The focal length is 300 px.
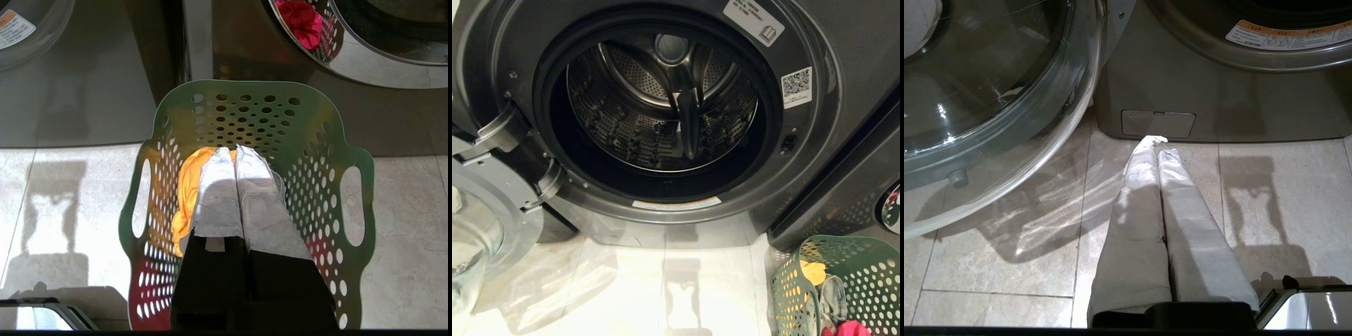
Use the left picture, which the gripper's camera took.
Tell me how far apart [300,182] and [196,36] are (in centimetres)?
31.6

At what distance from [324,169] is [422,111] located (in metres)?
0.252

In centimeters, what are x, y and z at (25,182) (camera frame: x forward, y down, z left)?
(69.8, 3.5, 47.9)

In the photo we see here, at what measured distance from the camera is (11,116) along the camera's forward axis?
591 millimetres

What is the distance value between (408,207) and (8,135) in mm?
934

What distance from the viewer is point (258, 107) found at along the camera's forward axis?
1.670 feet

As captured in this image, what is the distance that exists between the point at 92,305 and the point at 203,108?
0.457m

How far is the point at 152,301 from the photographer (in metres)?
0.422

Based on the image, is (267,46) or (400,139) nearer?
(267,46)

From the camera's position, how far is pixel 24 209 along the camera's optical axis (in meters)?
0.672

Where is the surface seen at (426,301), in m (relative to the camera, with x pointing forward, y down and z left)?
(0.635, 0.276, -0.415)

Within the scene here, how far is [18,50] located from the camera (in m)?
0.451

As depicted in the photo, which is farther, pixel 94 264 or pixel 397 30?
pixel 94 264

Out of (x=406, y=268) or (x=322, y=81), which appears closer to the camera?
(x=322, y=81)

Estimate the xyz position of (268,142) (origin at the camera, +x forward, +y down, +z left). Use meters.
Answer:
(0.596, -0.050, -0.086)

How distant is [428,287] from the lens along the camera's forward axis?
0.647 metres

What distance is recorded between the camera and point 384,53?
1.338 feet

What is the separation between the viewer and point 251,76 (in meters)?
0.492

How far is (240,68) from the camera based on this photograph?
477 mm

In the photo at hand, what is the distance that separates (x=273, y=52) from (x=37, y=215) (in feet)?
2.020

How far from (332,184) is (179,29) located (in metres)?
0.334
